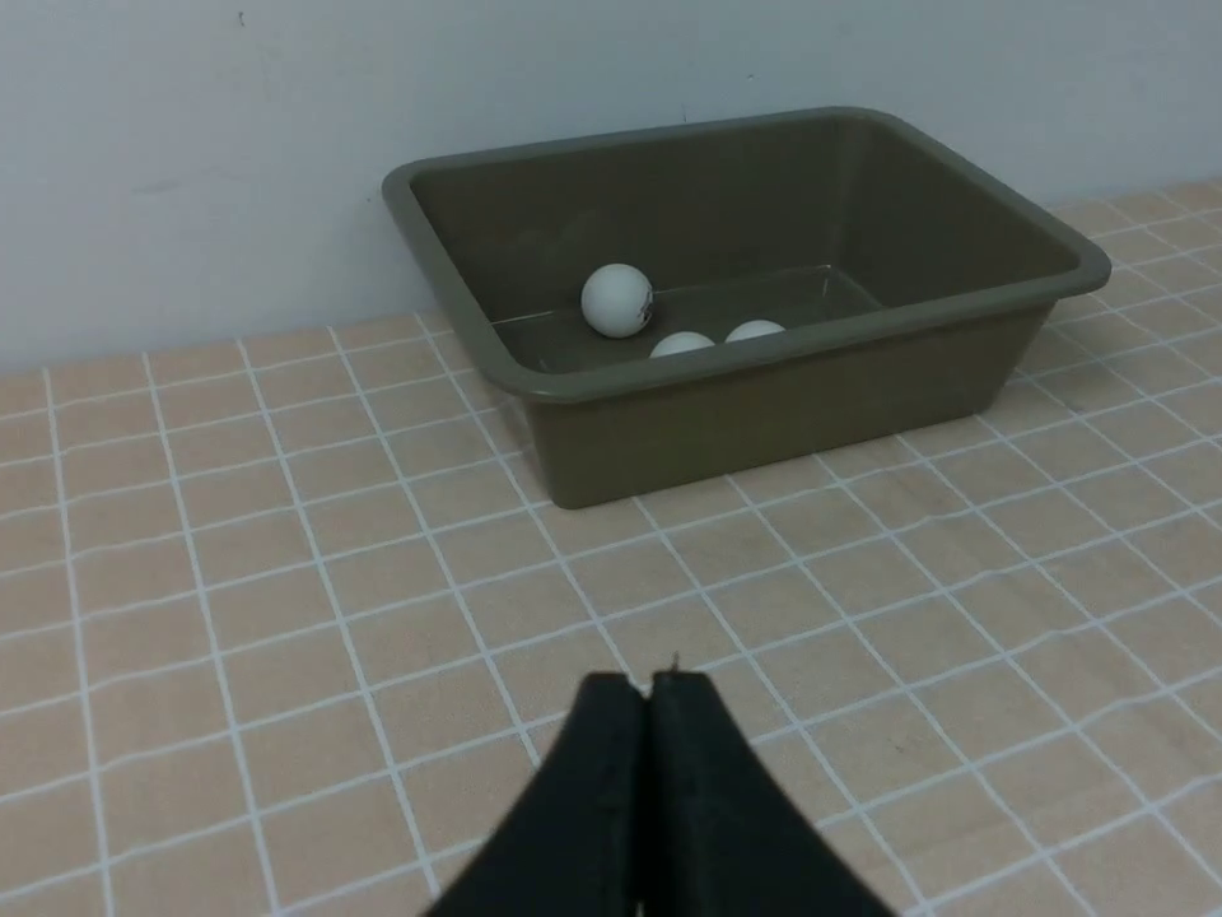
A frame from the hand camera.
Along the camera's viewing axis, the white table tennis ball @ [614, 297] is 24 inches out.
